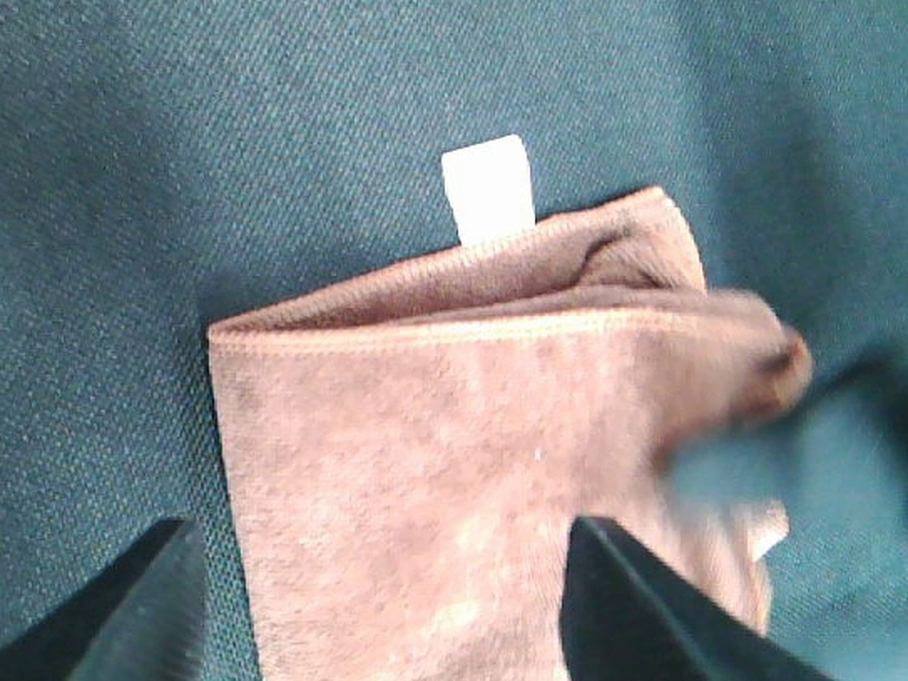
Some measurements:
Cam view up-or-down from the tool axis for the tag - Up
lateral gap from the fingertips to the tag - Right: 33 mm
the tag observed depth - 240 mm
